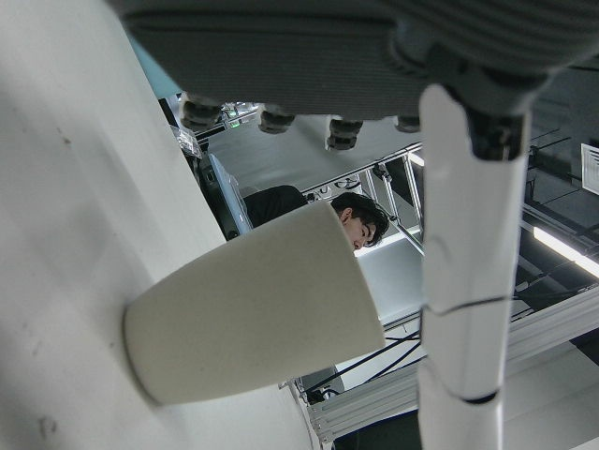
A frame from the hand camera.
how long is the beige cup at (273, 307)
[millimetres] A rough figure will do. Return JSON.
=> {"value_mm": 109}
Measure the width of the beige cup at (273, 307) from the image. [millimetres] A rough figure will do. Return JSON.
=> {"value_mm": 67}
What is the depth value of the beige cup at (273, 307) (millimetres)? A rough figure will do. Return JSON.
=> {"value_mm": 181}
